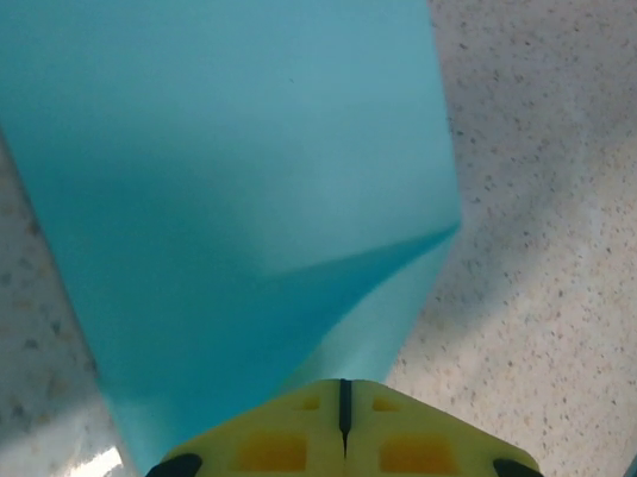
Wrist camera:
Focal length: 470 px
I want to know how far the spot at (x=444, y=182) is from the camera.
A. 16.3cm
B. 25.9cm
A
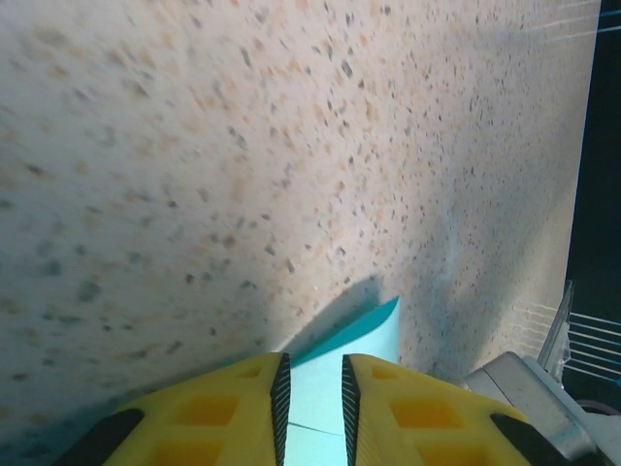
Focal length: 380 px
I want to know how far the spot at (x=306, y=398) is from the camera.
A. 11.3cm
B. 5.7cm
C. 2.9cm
A
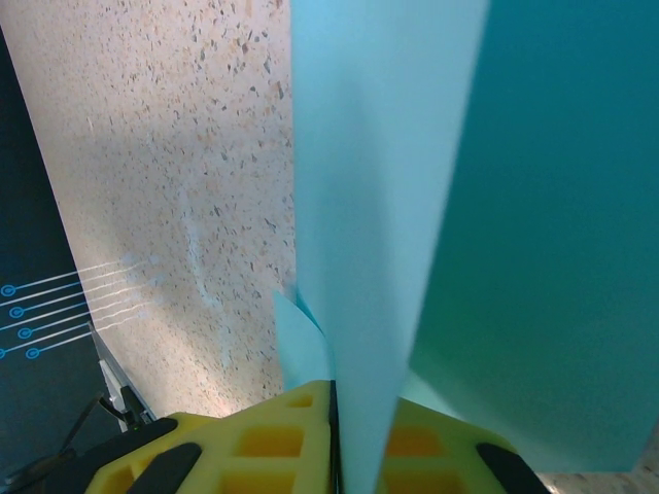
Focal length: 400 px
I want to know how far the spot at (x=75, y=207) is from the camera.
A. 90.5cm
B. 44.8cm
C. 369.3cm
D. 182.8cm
B
